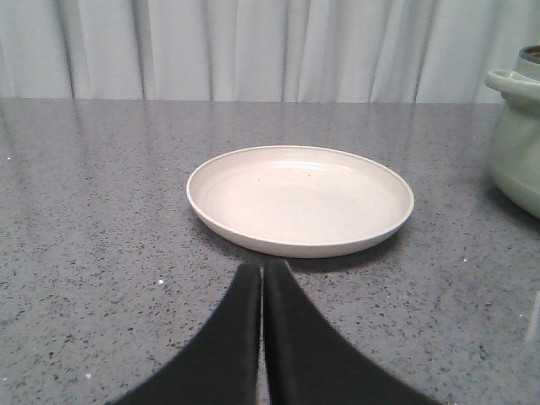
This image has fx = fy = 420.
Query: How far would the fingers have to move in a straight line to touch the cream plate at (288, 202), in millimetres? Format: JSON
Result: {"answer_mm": 268}
